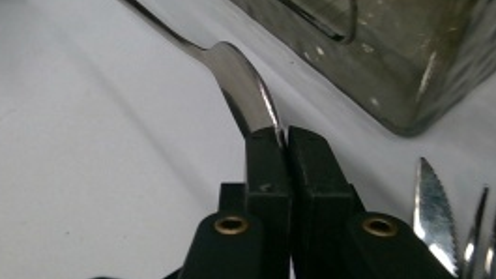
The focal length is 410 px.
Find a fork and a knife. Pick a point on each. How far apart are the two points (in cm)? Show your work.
Fork: at (491, 272), depth ≈ 13.3 cm
Knife: at (433, 218), depth ≈ 14.6 cm
Difference in the image plane ≈ 2.0 cm
Depth difference = 14.6 - 13.3 = 1.3 cm
Distance = √(difference in the image plane² + depth difference²) = √(2.0² + 1.3²) = 2.4 cm
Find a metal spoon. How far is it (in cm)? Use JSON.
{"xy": [248, 98], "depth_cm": 11.3}
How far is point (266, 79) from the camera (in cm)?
19.4
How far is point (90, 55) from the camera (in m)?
0.222
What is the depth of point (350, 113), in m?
0.176
